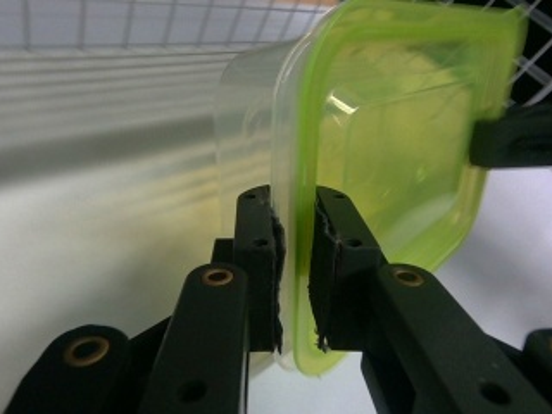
Operator: How far from the camera would you say the container seen at [397, 147] is in centimeters? Roughly is fine.
Robot: 18 centimetres
Operator: So which is further, point [363, 397] or point [28, 190]?
Robot: point [363, 397]
Operator: How much distance separates the camera from point [54, 207] in centimeters? Roughly is fine.
Robot: 14 centimetres
Operator: Who's closer to the camera, point [66, 345] or point [502, 278]?
Robot: point [66, 345]
Operator: Find the real distance, not the image one, between point [363, 397] and point [66, 345]. Use centimeters. Roughly is fine.
Robot: 14 centimetres
